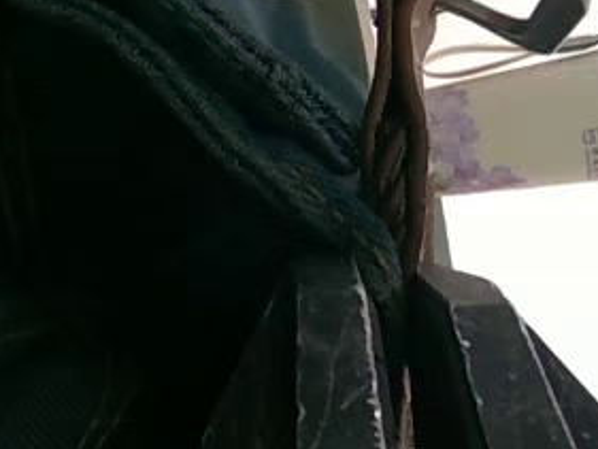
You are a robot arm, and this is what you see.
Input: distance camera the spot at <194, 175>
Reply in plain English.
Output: Approximately 3.7 inches.
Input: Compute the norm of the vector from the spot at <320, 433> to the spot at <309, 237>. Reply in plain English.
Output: approx 1.1 inches
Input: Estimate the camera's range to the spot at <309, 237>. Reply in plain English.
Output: Around 3.6 inches.
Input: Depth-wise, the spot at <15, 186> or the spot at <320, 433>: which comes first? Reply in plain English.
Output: Closer: the spot at <320, 433>
